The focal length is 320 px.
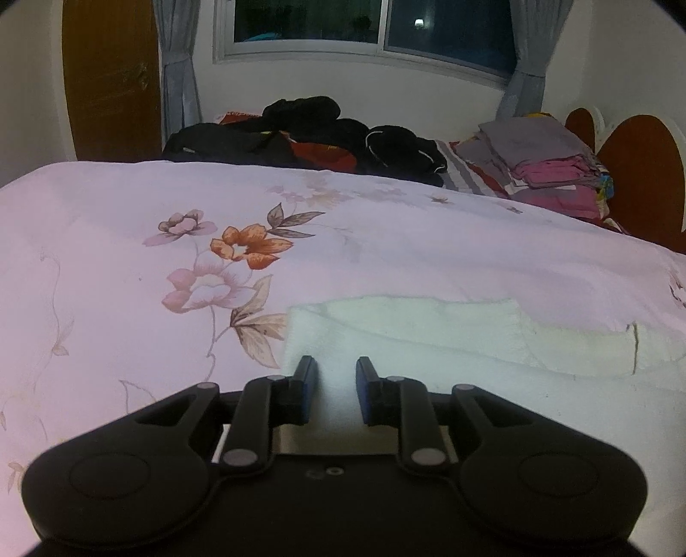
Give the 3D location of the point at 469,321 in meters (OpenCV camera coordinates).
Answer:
(0.082, 0.019, 0.185)

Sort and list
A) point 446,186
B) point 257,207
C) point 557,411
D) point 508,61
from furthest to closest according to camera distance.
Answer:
point 508,61 → point 446,186 → point 257,207 → point 557,411

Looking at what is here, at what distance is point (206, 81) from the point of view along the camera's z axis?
4.384 feet

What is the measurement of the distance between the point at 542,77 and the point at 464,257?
1760mm

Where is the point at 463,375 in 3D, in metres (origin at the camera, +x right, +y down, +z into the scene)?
(0.066, 0.044, 0.152)

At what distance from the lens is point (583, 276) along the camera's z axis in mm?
237

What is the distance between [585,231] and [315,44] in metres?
1.590

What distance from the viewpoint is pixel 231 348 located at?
0.521ft

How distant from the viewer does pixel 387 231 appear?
249 millimetres

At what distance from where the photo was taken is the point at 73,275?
0.180m

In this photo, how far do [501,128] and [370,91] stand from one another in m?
0.685

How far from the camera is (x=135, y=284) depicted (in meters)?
0.181

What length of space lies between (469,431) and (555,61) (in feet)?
6.680

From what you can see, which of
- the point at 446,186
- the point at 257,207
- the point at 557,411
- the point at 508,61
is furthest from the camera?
the point at 508,61

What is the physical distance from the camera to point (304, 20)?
3.936ft

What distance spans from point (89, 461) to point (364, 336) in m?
0.137

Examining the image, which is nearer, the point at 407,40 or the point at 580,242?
the point at 580,242

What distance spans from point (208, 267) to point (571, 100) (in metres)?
2.061

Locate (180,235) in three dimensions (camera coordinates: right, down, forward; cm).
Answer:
(-11.8, -4.2, 21.8)

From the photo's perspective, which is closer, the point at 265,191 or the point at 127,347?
the point at 127,347

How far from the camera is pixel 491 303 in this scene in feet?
0.642

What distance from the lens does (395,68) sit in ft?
4.332

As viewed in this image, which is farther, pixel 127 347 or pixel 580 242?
pixel 580 242
